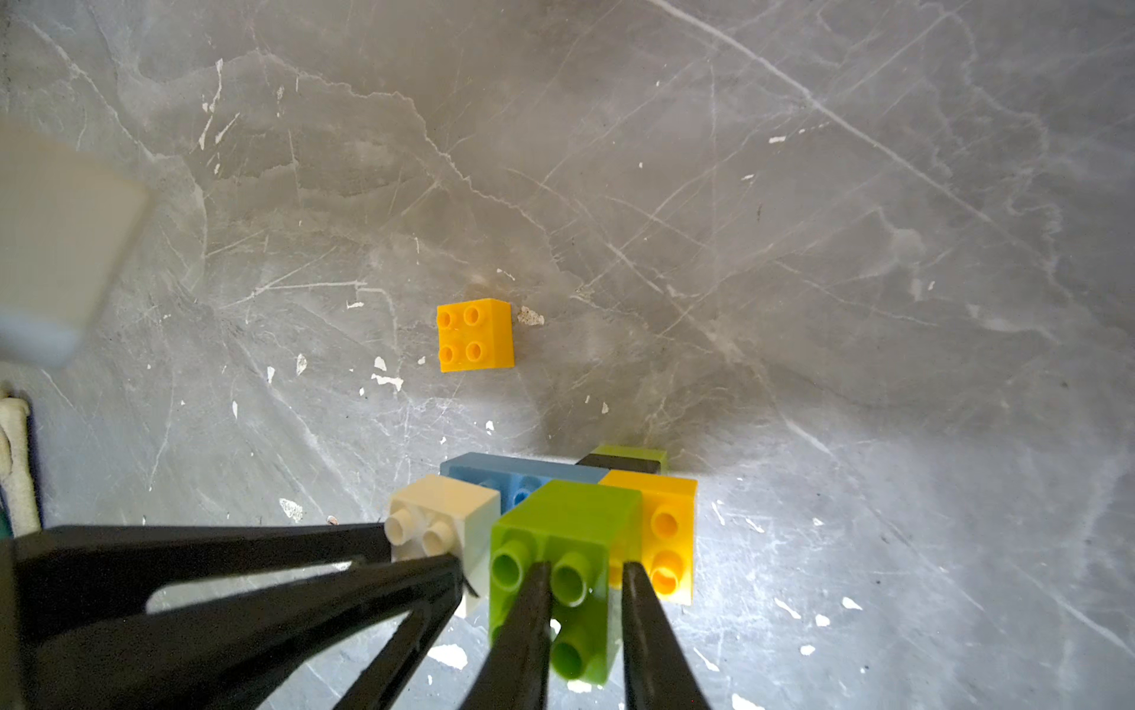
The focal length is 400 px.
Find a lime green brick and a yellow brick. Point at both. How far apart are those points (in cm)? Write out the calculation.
Lime green brick: pixel (577, 523), depth ≈ 9.3 cm
Yellow brick: pixel (474, 323), depth ≈ 17.8 cm
Gap in the image plane ≈ 6.9 cm
Depth gap = 17.8 − 9.3 = 8.5 cm
Total distance = √(gap in the image plane² + depth gap²) = √(6.9² + 8.5²) = 10.9 cm
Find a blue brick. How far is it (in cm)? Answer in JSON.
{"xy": [514, 477], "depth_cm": 13.3}
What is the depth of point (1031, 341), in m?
0.134
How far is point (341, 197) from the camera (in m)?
0.224
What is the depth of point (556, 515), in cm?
9.6
